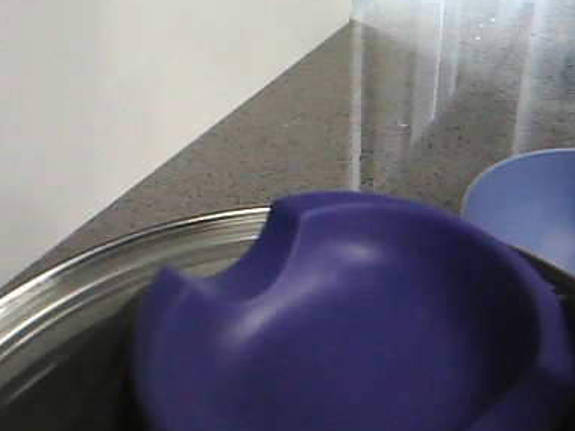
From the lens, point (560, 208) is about 41.2 centimetres away.
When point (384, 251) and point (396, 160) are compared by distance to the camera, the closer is point (384, 251).
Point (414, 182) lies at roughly 50.2 centimetres from the camera.
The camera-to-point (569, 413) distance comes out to 9.9 centimetres.
